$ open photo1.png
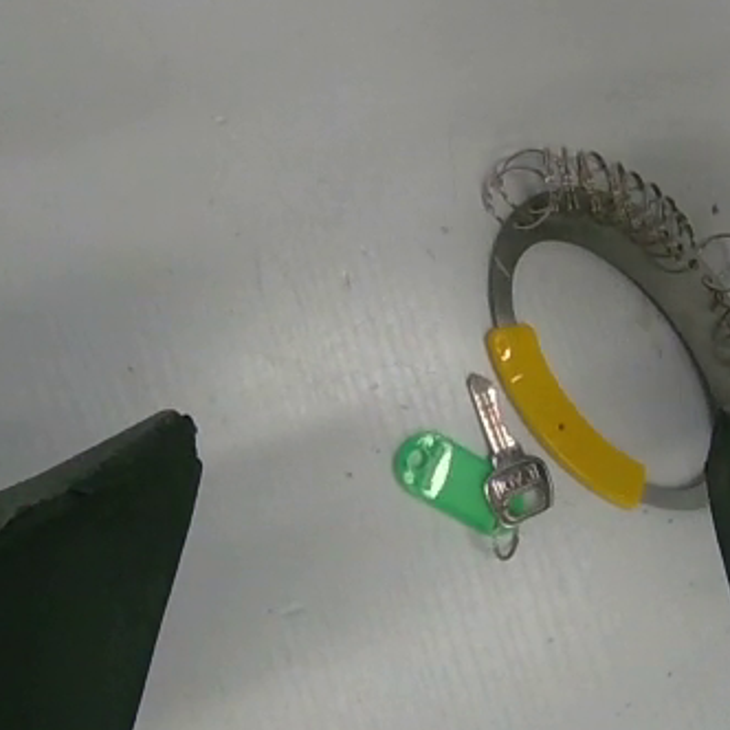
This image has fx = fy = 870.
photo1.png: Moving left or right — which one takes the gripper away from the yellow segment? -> left
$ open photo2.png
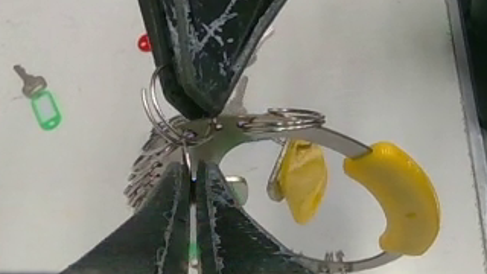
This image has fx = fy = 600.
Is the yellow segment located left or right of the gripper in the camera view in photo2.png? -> right
